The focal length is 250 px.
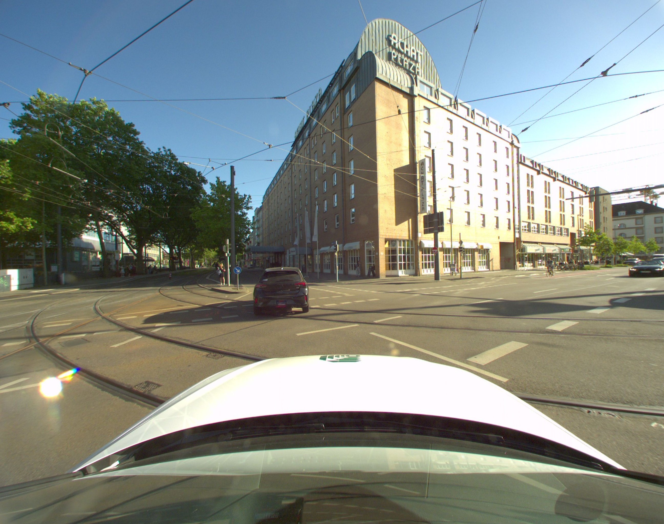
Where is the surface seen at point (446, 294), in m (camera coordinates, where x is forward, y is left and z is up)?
(11.84, -5.25, -1.58)

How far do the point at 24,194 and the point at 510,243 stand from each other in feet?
180

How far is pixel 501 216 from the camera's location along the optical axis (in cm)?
3687

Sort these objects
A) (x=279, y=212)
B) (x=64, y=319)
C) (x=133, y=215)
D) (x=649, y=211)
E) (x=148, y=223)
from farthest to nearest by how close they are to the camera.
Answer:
(x=649, y=211), (x=279, y=212), (x=148, y=223), (x=133, y=215), (x=64, y=319)

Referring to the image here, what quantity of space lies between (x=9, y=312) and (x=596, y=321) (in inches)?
793

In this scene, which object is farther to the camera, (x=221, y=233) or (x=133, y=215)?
(x=133, y=215)

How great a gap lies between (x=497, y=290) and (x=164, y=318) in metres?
14.8

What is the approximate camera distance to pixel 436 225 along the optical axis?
22.8 meters

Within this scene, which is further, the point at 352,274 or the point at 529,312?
the point at 352,274

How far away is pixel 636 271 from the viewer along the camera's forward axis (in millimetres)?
20914

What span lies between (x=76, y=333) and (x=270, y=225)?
231ft

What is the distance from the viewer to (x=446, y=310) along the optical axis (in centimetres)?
770

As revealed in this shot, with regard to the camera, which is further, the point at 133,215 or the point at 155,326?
the point at 133,215

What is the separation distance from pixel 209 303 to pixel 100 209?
30605mm

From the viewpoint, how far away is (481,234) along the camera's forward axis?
33.7 metres

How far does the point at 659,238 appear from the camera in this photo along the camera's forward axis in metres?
78.5

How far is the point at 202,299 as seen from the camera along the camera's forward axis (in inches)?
483

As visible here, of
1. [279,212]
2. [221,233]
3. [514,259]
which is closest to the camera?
[221,233]

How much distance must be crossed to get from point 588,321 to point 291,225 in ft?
162

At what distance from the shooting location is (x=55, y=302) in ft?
42.8

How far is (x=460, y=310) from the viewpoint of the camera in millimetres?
7550

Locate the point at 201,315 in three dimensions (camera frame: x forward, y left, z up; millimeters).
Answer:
(8169, 4455, -1779)

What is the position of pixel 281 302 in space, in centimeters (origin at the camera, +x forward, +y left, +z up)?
(706, 155, -118)
